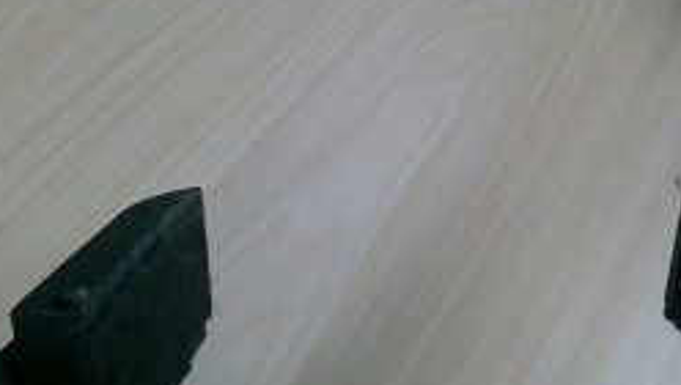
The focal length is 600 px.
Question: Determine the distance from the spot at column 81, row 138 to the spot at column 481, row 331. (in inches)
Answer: 7.3 inches

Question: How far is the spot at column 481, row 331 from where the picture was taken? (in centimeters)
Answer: 21.9 centimeters

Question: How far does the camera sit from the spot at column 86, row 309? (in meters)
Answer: 0.068 meters

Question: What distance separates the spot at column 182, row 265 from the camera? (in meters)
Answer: 0.091 meters

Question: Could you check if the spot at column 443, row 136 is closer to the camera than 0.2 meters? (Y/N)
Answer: N

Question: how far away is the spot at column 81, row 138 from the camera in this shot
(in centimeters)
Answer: 26.4 centimeters

